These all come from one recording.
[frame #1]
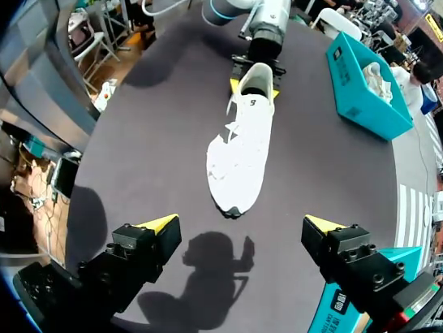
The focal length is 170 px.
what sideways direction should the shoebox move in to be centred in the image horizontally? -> Left
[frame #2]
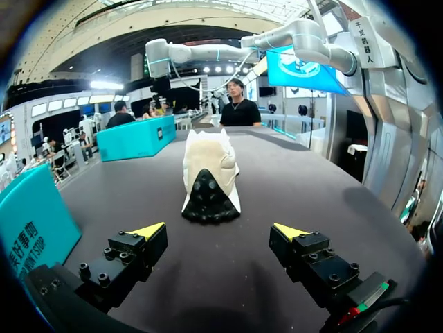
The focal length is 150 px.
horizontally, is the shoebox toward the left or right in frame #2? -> Left
